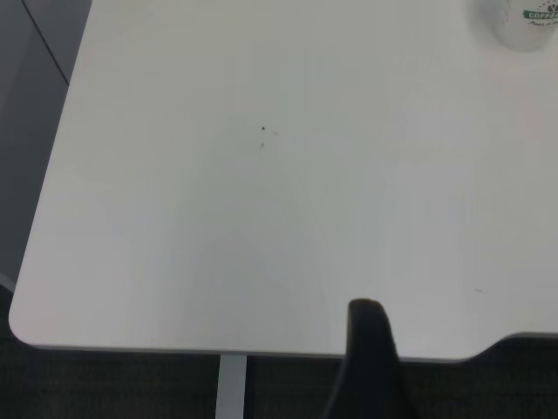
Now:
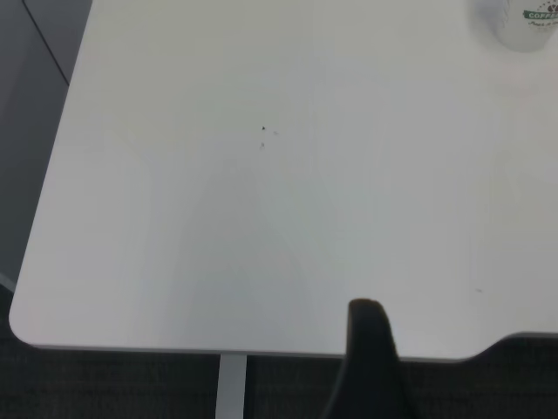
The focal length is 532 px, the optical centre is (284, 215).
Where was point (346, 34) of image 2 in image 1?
[346, 34]
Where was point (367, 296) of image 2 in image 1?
[367, 296]
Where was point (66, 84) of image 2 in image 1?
[66, 83]
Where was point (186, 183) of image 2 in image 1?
[185, 183]
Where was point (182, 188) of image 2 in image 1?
[182, 187]
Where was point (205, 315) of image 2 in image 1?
[204, 315]
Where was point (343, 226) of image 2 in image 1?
[342, 226]
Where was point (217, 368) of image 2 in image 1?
[217, 369]
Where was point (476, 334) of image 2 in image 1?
[476, 334]
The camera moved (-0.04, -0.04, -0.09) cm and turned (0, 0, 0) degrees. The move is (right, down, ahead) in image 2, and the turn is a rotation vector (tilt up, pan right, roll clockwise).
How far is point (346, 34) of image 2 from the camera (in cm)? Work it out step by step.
In image 1: (346, 34)
Lens distortion: small
Without the rotation = (346, 34) rotated by (0, 0, 0) degrees = (346, 34)
Shift in x = 346 - 346 = 0 px, too small to triangulate
Depth ~ 62.5 cm
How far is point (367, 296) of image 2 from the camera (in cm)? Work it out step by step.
In image 1: (367, 296)
Lens distortion: small
Without the rotation = (367, 296) rotated by (0, 0, 0) degrees = (367, 296)
Shift in x = 367 - 367 = 0 px, too small to triangulate
Depth ~ 48.0 cm
